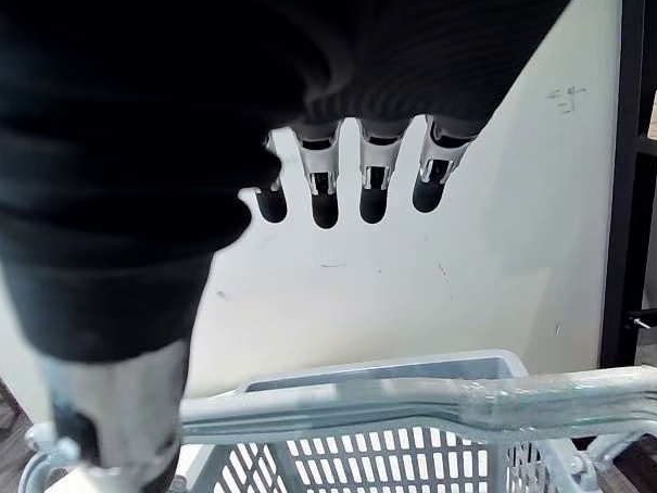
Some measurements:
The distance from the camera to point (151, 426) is 9.0 cm.
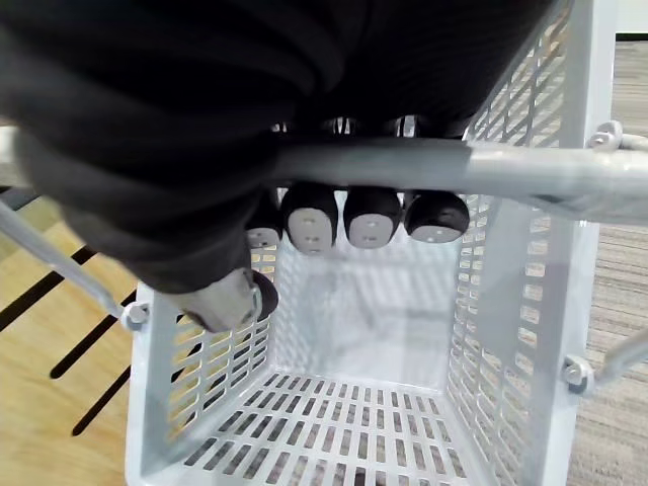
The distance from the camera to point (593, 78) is 12.6 cm.
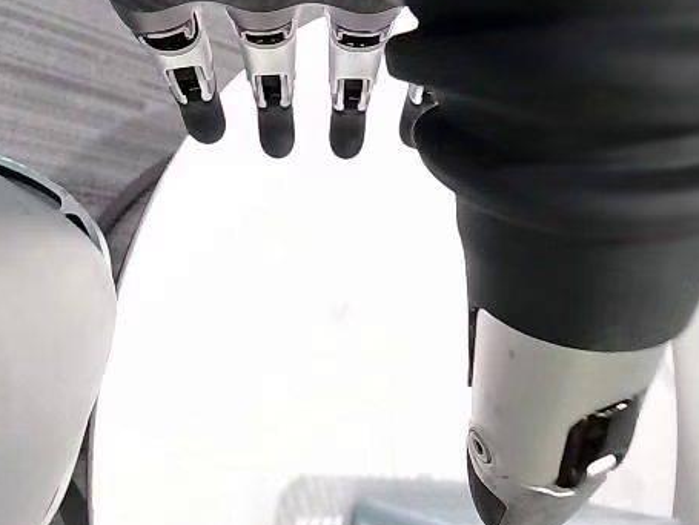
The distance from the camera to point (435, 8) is 5.8 cm.
